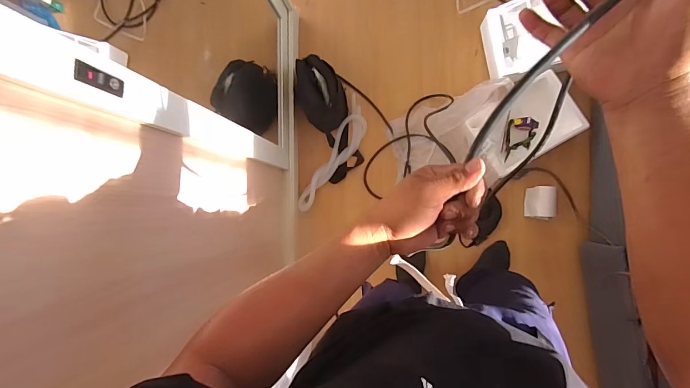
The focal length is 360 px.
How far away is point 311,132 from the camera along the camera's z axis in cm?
134.4

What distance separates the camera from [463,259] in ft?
4.258

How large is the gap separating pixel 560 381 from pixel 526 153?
1.074 m

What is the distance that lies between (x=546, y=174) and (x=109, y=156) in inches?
50.57

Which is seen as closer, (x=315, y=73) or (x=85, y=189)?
(x=85, y=189)

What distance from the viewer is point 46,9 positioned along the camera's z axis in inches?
63.55

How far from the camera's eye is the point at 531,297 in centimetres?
70.5

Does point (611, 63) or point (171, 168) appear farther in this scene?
point (171, 168)

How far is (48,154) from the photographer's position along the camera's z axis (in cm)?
44.7

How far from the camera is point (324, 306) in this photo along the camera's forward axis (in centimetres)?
38.0

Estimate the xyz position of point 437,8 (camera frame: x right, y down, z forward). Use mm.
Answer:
(355, -711, 1362)

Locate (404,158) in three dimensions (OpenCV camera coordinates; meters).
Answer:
(0.226, -0.134, 1.344)

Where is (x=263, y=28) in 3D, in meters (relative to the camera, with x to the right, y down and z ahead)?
(-0.333, -0.677, 1.455)

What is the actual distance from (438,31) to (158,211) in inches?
47.11

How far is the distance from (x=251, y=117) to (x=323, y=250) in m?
1.033

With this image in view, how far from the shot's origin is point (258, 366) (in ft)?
1.153

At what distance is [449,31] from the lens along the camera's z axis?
135.9 cm

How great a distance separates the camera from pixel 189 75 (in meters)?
1.438

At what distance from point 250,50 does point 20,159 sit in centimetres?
117.0

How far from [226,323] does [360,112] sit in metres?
1.138

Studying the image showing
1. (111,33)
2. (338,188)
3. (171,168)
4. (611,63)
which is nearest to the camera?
(611,63)

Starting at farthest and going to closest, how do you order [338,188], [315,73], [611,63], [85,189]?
[338,188] > [315,73] > [85,189] > [611,63]

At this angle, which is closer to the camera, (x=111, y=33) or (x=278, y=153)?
(x=278, y=153)
